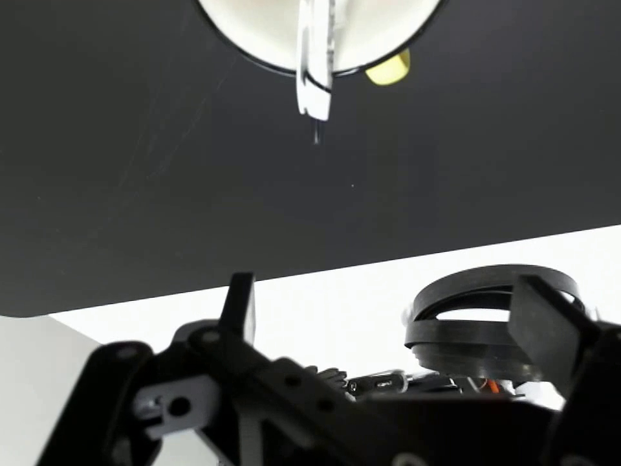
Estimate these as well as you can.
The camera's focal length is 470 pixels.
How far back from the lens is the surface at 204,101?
around 12.6 in
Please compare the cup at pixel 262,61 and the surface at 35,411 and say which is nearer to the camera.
the cup at pixel 262,61
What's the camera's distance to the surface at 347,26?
around 7.1 in
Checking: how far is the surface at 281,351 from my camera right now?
around 28.6 in
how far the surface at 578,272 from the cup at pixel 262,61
around 17.7 in
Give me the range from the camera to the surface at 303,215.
around 16.8 in
